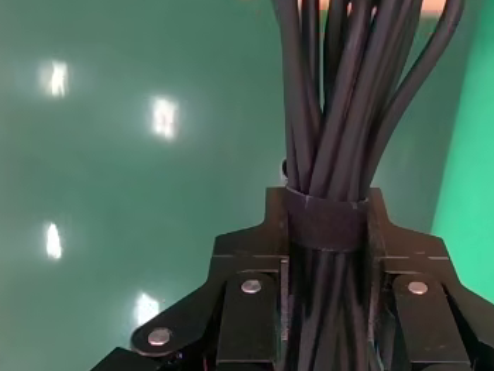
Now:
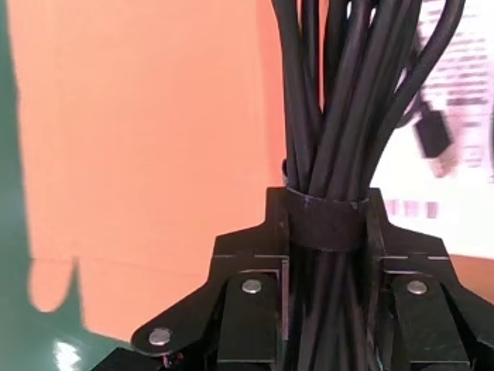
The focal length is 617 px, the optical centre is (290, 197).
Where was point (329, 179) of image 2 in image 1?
moved
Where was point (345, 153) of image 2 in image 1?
moved
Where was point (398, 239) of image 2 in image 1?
on the gripper
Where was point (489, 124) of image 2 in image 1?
out of view
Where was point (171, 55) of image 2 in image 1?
out of view
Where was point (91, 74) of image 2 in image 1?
out of view
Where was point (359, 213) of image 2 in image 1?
on the gripper
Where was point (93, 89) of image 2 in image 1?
out of view
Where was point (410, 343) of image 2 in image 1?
on the gripper
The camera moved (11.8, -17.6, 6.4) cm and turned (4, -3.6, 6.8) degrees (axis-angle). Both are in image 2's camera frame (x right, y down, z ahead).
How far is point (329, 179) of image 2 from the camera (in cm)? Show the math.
Same point in image 1: it moved, so can't triangulate
Estimated depth ≈ 14.5 cm
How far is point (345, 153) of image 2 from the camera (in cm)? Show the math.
Same point in image 1: it moved, so can't triangulate
Estimated depth ≈ 14.2 cm
